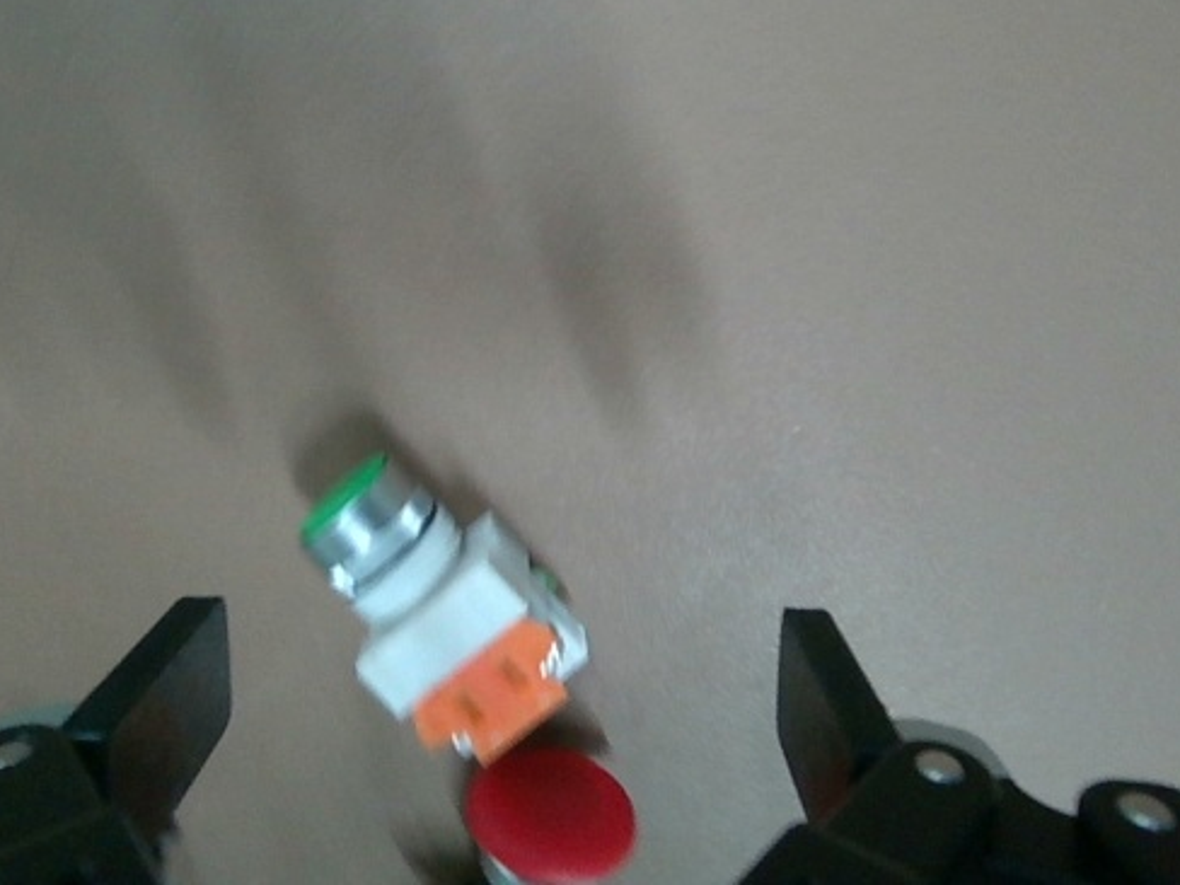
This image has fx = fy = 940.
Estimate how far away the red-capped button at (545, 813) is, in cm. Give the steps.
True size ≈ 3.8 cm
Opposite edges: (465, 813), (634, 813)
Size in the image = 634 - 465 = 169 px
Depth = focal length × true size / size in the image = 940 × 3.8 / 169 = 21.1 cm
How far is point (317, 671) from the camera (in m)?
0.222
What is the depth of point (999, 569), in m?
0.223
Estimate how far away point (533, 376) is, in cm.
21.3
